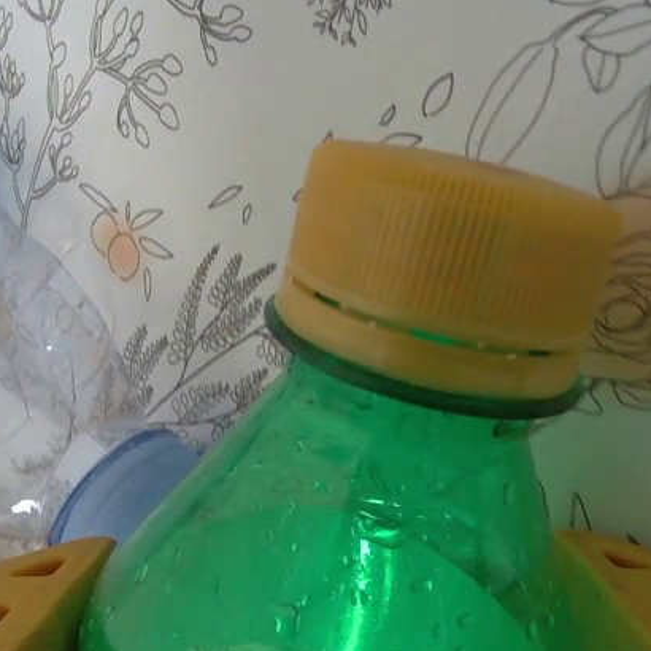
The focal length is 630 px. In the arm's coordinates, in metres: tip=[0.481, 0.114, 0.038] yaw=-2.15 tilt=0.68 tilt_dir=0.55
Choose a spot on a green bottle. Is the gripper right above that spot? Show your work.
Green bottle: at (350, 594)
Spot straight below the gripper: (331, 566)
Offset right in the picture ≈ 0.020 m
Offset up in the picture ≈ 0.017 m (measured parallel to the ground, though from here the point appears below the landing spot)
Picture right, in the arm's axes = (cos(yaw), sin(yaw)) = (cos(-2.15), sin(-2.15)) = (-0.547, -0.837)
Picture up, in the arm's axes = (-sin(yaw), cos(yaw)) = (0.837, -0.547)
Move = offset right · picture right + offset up · picture up = 0.020 · (-0.547, -0.837) + 0.017 · (0.837, -0.547) = (0.003, -0.026) m
Target = tip + move = (0.481, 0.114) + (0.003, -0.026) = (0.484, 0.088) m
Distance to move = √(0.003² + (-0.026)²) = 0.026 m
Lined up (within 0.02 m)? 0.026 ≥ 0.02, so no
